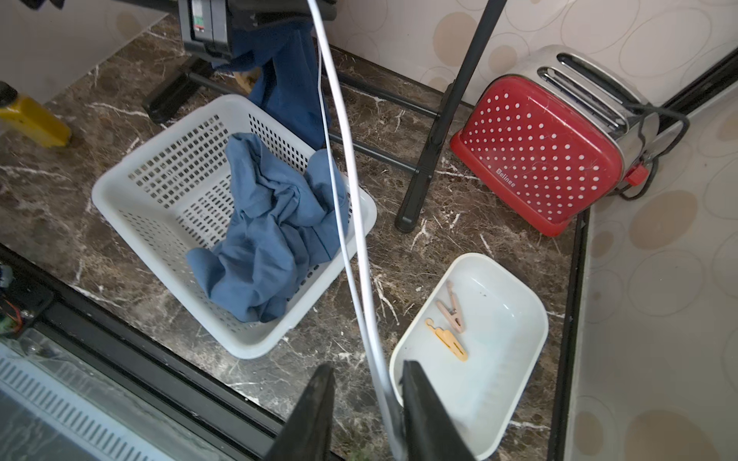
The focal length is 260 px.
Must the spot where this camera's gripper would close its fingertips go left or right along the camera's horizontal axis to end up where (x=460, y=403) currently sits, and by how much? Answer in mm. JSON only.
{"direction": "right", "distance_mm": 140}

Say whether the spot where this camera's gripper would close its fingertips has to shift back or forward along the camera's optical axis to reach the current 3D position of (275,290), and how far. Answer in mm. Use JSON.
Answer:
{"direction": "forward", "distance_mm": 236}

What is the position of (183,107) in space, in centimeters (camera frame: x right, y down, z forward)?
(-40.5, -24.9, 56.6)

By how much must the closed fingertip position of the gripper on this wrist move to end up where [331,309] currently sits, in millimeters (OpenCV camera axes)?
(-62, 75, 334)

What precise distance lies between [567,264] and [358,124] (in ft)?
1.660

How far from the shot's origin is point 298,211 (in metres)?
0.410

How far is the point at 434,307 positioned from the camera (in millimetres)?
439

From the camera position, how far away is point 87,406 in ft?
1.161

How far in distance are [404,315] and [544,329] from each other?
0.206 m

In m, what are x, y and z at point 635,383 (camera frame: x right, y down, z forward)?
(0.391, 0.211, 0.375)

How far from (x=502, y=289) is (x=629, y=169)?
26.4 cm

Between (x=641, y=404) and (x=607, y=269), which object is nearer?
(x=641, y=404)

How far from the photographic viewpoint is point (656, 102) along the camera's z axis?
50.4cm

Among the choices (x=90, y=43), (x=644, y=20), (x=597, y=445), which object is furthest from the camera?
(x=90, y=43)

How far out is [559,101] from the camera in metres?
0.385

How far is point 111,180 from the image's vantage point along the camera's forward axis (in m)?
0.373

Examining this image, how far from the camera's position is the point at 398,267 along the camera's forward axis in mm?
467

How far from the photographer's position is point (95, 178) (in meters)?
0.484

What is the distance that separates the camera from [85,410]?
1.154ft

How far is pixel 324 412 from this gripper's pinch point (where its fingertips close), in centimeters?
2.3

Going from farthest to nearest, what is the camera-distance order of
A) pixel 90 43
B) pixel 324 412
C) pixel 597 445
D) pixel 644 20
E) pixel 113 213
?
pixel 90 43 → pixel 644 20 → pixel 597 445 → pixel 113 213 → pixel 324 412

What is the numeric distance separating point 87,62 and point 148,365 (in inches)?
28.14

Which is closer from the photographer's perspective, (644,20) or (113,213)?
(113,213)

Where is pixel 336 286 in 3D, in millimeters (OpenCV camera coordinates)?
(-53, 92, 444)

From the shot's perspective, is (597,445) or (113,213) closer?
(113,213)

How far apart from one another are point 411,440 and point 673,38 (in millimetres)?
710

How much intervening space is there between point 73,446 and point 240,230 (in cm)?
32.8
